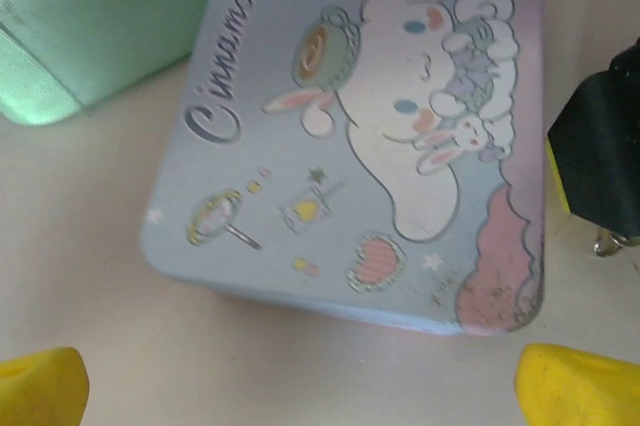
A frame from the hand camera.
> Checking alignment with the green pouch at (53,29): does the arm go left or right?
left
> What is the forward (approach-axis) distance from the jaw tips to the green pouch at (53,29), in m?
about 0.146 m
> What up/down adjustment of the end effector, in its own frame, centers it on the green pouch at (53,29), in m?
up: 0.058 m
